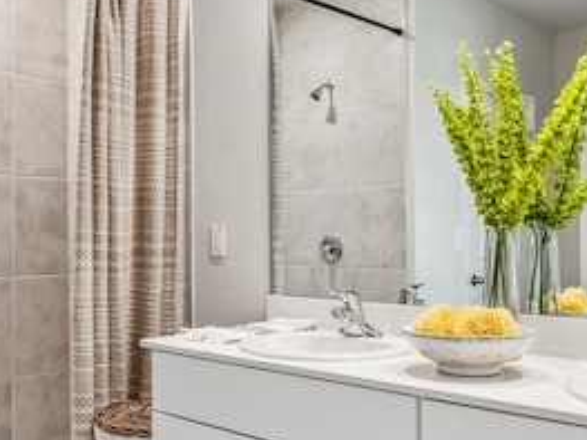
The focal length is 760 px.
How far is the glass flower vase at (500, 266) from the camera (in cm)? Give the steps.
Edge pixels: (499, 229), (500, 308)
Real size ≈ 19.6 cm
Size in the image = √((500 - 499)² + (308 - 229)²) = 79 px
Distance = focal length · real size / size in the image = 760 · 19.6 / 79 = 188.6 cm
